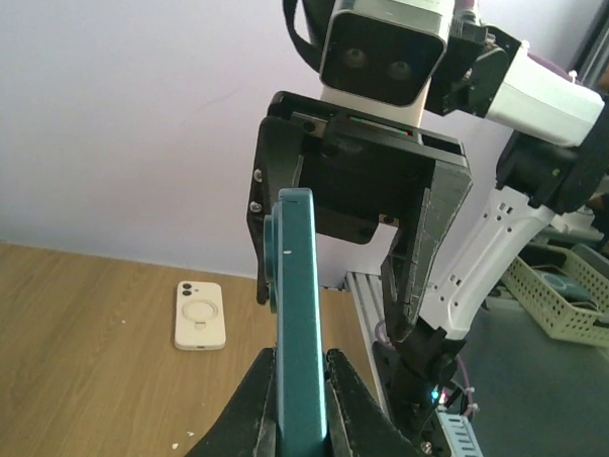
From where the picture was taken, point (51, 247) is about 776mm away.
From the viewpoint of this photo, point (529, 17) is 632mm away.
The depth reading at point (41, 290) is 621mm.
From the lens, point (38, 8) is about 589mm away.
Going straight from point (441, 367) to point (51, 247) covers 745mm.
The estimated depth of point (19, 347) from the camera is 522mm.
